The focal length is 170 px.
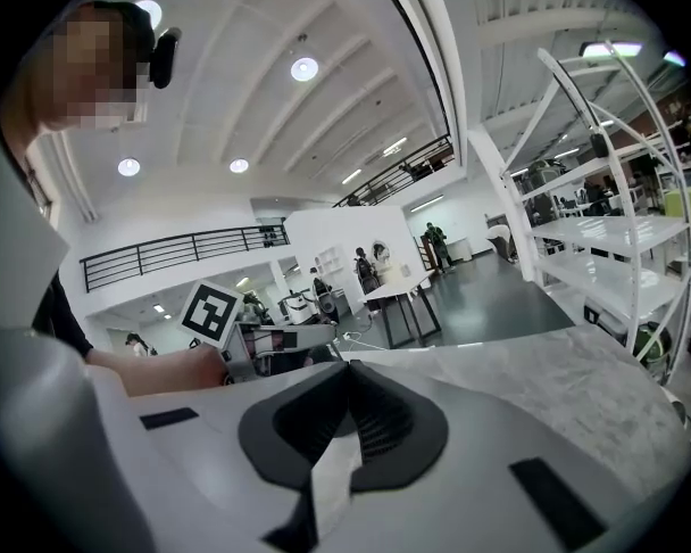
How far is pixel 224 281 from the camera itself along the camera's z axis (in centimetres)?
493.3

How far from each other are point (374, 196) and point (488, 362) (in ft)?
18.909

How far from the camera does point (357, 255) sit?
4.213 meters

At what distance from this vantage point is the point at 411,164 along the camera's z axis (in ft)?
15.306

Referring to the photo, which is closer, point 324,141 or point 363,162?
point 324,141

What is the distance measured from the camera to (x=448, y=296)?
279.4cm

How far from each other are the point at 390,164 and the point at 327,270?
6.199 meters

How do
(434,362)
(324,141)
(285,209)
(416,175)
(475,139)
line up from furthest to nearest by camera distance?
(285,209)
(324,141)
(416,175)
(475,139)
(434,362)

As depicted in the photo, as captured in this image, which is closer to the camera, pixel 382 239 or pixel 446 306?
pixel 446 306

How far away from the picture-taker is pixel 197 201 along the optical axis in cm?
405.2

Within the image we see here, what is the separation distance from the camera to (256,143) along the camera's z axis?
15.127 feet

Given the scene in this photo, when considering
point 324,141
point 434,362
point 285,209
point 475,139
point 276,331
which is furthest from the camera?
point 285,209

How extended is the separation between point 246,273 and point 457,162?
22.971ft

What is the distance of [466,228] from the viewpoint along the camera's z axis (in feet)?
15.201

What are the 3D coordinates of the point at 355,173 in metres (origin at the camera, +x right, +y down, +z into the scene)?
(0.459, -5.098, 7.746)

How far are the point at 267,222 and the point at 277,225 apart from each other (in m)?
0.452

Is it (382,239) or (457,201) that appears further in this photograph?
(457,201)

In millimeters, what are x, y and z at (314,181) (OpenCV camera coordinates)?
(-1531, -4602, 7652)

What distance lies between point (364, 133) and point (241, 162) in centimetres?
470.2

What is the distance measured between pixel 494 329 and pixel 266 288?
302.82 inches

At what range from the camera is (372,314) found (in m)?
3.605

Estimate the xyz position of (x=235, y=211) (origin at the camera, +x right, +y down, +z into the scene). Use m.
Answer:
(-3.607, -2.141, 4.915)

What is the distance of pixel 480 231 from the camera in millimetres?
4408
